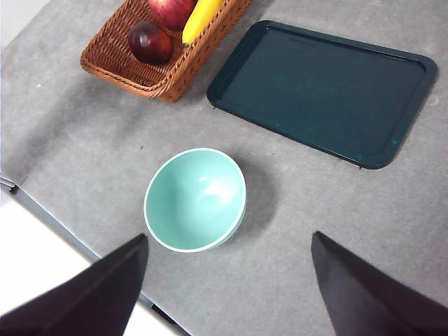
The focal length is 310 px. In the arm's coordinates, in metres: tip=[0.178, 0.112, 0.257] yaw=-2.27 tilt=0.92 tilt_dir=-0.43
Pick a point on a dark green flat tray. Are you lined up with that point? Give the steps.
Dark green flat tray: pixel (325, 87)
Where the gripper would land if lowered vertically: (305, 304)
Gap right in the picture ≈ 0.057 m
Gap up in the picture ≈ 0.258 m
Picture right, in the arm's axes = (cos(yaw), sin(yaw)) = (cos(-2.27), sin(-2.27)) = (-0.644, -0.765)
Picture up, in the arm's axes = (-sin(yaw), cos(yaw)) = (0.765, -0.644)
Move = gap right × picture right + gap up × picture up = 0.057 × (-0.644, -0.765) + 0.258 × (0.765, -0.644) = (0.161, -0.210) m
Goal = tip + move = (0.178, 0.112) + (0.161, -0.210) = (0.339, -0.098) m
Distance to move = √(0.161² + (-0.210)²) = 0.265 m
Lined up (within 0.02 m)? 0.265 ≥ 0.02, so no
